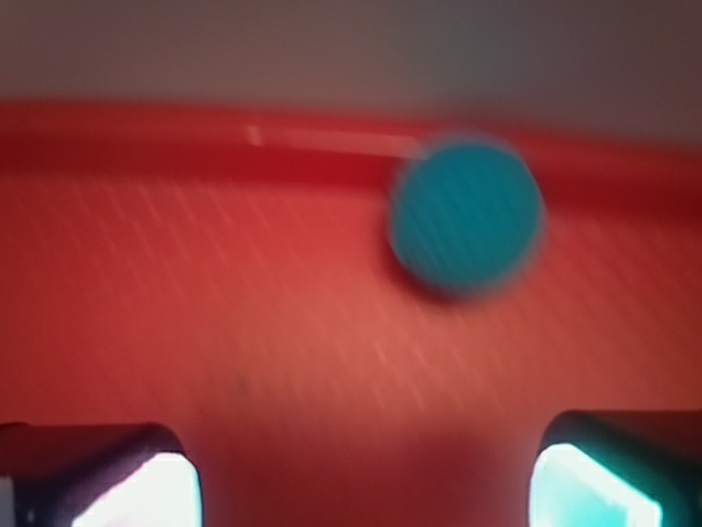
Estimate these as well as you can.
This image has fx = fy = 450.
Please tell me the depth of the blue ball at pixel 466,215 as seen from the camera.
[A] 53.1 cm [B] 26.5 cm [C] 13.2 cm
C
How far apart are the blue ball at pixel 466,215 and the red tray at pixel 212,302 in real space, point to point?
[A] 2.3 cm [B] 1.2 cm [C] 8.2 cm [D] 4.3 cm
C
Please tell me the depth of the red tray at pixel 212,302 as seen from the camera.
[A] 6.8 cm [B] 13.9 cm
B
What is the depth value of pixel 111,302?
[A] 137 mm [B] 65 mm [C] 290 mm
A
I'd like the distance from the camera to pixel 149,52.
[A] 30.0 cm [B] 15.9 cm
B
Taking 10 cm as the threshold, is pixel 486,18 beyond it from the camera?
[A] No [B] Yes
B
